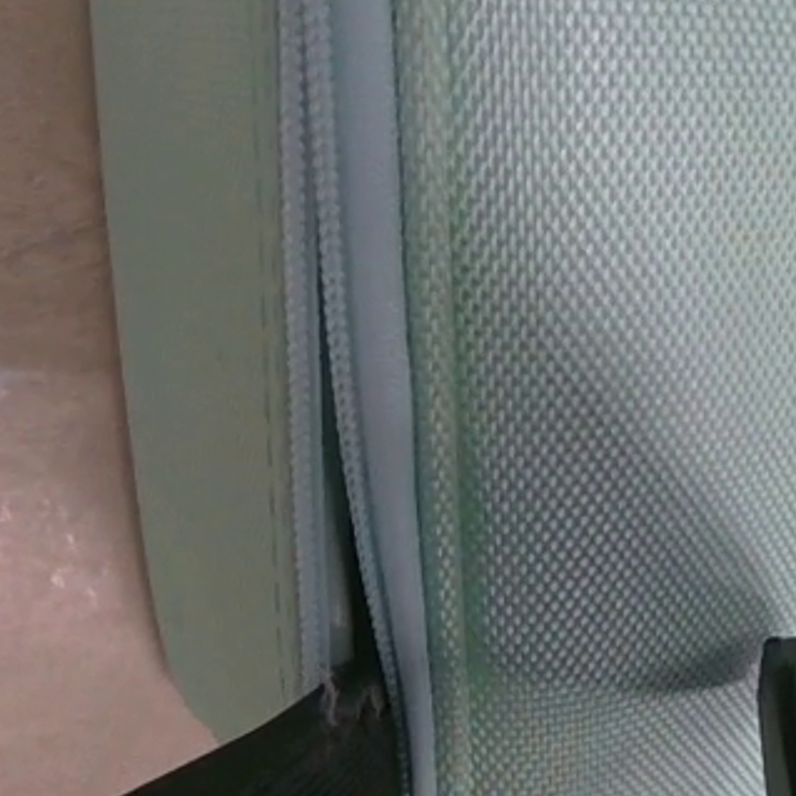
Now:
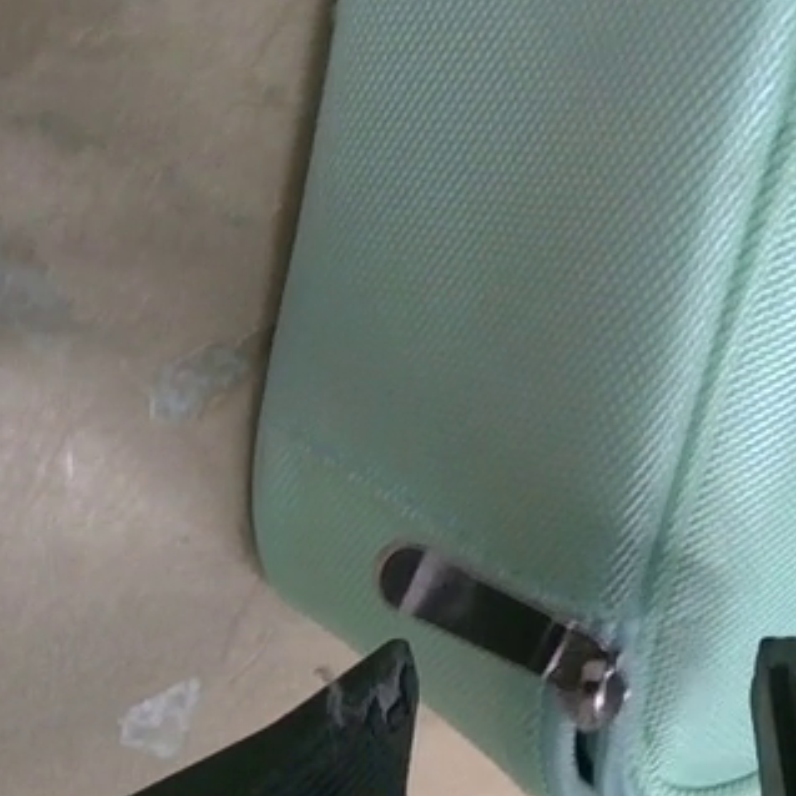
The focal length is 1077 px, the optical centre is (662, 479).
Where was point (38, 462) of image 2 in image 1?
hidden
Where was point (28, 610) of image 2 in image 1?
hidden
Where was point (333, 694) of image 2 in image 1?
on the gripper
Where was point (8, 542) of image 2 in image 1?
hidden
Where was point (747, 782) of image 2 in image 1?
out of view
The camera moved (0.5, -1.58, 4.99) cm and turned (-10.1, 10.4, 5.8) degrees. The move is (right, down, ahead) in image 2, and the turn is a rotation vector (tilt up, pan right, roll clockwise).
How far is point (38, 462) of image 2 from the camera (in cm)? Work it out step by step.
Same point in image 1: hidden, so can't triangulate
Depth by eye ~ 16.8 cm
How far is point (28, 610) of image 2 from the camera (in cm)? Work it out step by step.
Same point in image 1: hidden, so can't triangulate
Depth by eye ~ 17.7 cm
